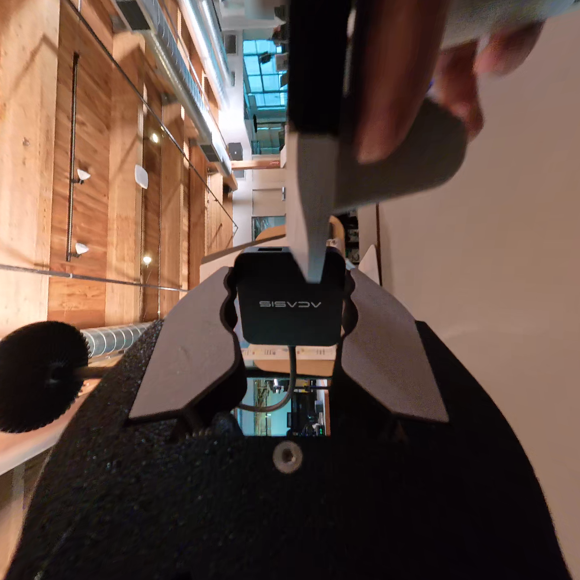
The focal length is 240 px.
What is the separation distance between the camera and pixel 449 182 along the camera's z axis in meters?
0.28

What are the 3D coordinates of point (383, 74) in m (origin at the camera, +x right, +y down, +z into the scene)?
(0.025, -0.057, 0.065)

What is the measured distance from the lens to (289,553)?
3.8cm

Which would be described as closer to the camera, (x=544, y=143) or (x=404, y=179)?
(x=404, y=179)

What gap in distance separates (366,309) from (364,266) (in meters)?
0.57

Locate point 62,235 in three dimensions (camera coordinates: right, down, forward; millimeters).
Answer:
(-2485, -592, 2656)

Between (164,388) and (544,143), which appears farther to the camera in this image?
(544,143)

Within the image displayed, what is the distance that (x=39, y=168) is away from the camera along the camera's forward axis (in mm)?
2077

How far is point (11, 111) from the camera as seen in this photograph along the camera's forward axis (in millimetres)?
2090

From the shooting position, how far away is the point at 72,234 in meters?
2.78

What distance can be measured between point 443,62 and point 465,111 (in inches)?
0.92

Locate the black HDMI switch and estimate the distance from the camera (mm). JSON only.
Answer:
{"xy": [288, 306], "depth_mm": 140}

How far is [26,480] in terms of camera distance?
213.8 centimetres

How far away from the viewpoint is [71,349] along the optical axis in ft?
3.38

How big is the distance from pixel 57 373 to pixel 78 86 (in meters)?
3.72

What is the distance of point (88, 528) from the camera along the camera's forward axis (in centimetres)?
4.0

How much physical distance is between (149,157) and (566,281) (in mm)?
5392

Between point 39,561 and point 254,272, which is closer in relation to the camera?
point 39,561
